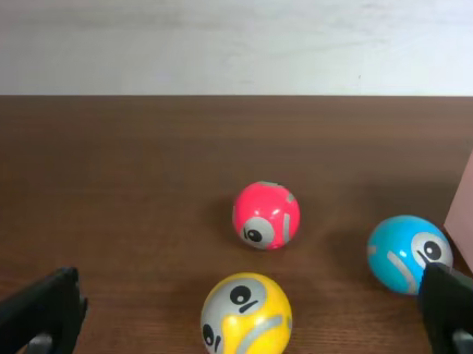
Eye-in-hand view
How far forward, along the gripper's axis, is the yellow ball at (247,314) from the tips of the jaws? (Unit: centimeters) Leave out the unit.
7.2
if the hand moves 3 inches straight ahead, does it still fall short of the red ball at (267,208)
Yes.
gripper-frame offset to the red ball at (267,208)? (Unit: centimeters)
right 1.0, down 9.2, forward 17.2
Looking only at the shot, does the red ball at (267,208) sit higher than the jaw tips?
Yes.
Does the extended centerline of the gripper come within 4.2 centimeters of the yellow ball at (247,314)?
No.
